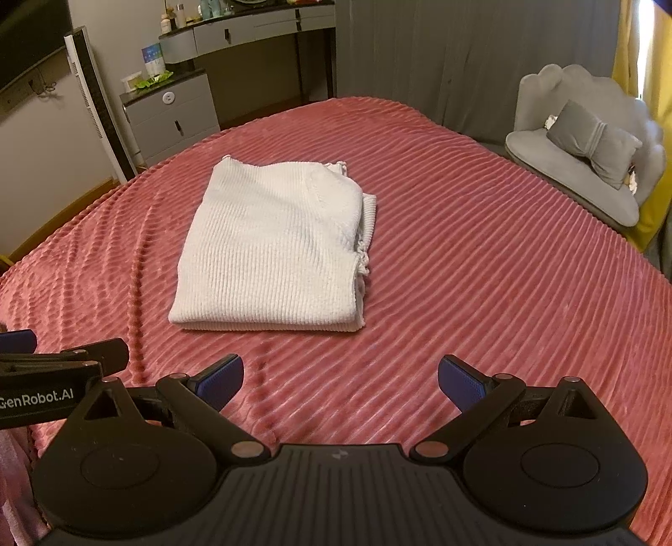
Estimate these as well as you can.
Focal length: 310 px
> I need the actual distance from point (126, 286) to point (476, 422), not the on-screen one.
41.5 cm
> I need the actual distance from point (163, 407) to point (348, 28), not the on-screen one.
179.1 cm
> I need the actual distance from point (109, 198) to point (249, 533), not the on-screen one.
69.9 cm
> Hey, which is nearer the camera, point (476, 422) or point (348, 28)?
Point (476, 422)
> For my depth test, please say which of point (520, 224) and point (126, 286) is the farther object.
Point (520, 224)
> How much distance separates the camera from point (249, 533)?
3.5 cm
